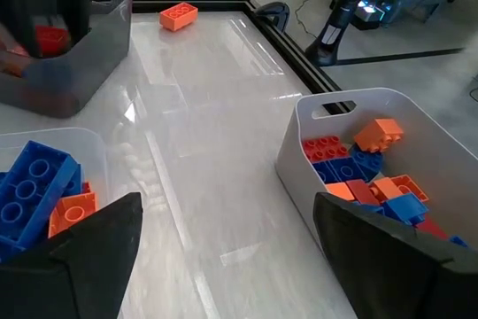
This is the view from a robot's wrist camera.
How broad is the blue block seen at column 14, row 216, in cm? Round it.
I'd estimate 4 cm.
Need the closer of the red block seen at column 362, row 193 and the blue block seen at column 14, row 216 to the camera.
The blue block is nearer the lens.
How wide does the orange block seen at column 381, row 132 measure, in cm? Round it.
Around 3 cm across.
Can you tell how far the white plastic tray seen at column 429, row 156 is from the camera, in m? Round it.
Its depth is about 0.28 m.
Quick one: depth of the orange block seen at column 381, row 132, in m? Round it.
The camera is 0.29 m from the orange block seen at column 381, row 132.
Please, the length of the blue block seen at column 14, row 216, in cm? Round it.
It comes to about 6 cm.
